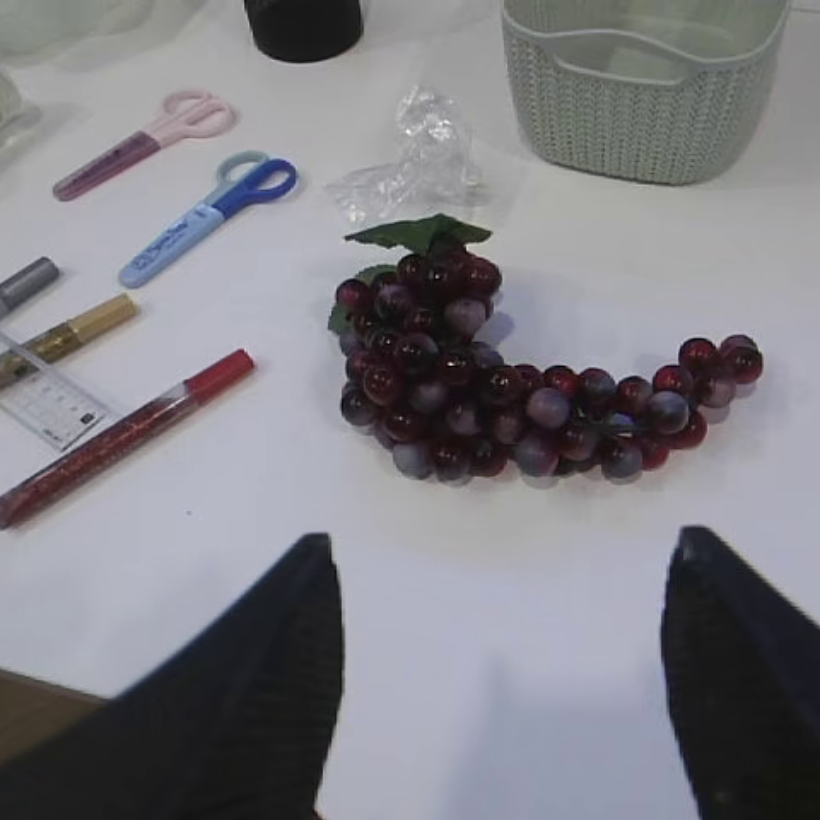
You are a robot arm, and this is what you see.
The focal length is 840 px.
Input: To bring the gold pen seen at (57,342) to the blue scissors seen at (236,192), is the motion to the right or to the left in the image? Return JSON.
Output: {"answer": "right"}
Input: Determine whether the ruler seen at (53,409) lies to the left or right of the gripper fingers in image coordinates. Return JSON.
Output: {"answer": "left"}
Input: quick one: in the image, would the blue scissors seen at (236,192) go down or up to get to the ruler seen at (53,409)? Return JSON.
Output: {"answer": "down"}
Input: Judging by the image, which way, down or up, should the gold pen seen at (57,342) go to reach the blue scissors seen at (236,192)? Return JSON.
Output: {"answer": "up"}
